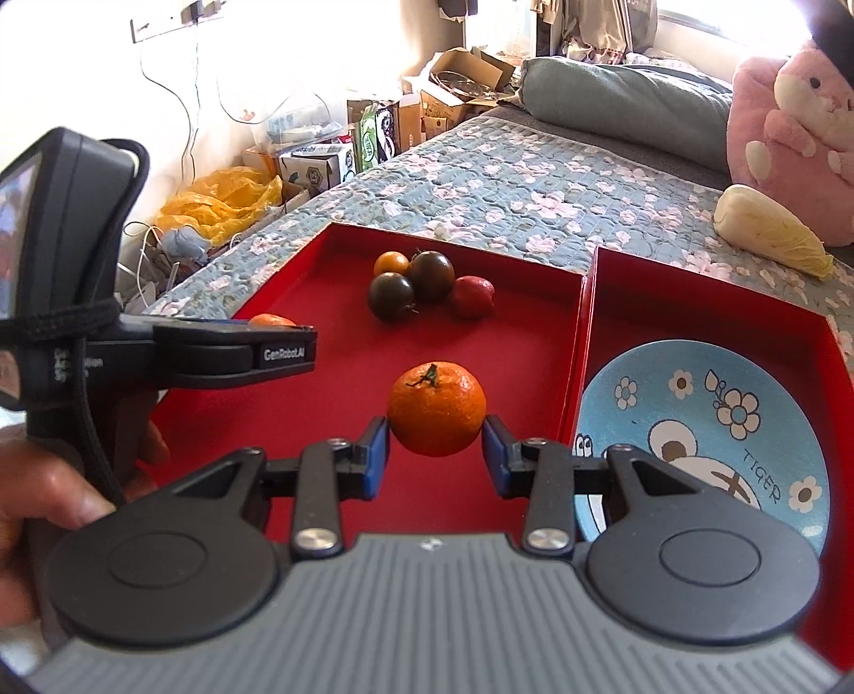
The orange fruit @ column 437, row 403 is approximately 0.03 m in width.
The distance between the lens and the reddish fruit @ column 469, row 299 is 0.30 m.
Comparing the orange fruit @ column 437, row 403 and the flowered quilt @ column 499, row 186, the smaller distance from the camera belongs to the orange fruit.
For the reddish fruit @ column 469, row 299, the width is 0.03 m.
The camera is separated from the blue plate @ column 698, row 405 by 0.23 m.
